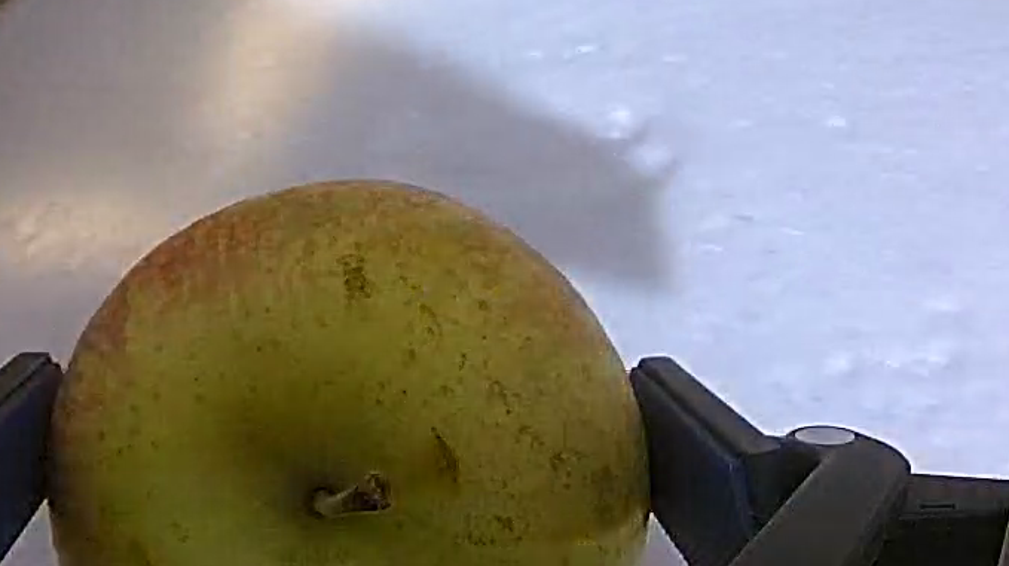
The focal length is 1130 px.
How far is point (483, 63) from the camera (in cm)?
21.4
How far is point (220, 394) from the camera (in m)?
0.11
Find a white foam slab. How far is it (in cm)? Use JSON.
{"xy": [858, 132], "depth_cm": 18.9}
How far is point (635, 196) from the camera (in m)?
0.20
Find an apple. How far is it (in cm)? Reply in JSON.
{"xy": [346, 440], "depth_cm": 10.8}
